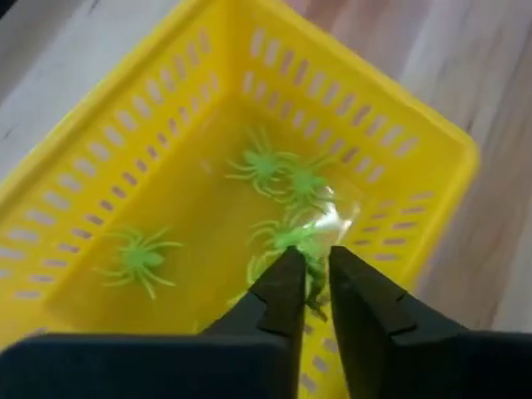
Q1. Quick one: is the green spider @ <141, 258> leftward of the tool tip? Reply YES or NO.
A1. YES.

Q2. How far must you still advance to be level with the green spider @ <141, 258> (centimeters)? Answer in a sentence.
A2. In the gripper's forward direction, the gap from the tips to the green spider @ <141, 258> measures 3.3 cm.

